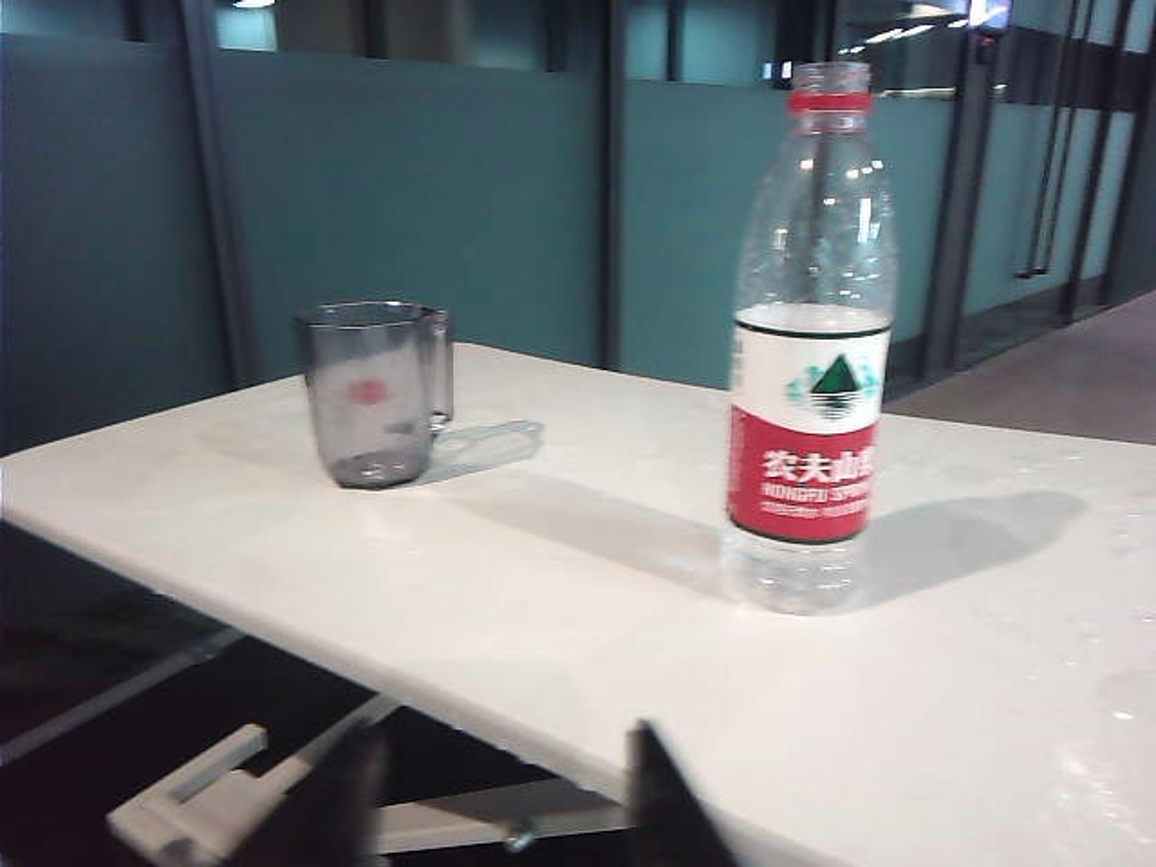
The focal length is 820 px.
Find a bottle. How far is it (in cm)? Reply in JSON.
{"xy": [817, 266], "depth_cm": 32.1}
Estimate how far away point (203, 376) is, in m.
1.520
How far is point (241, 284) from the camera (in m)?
1.516
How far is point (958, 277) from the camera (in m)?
3.930
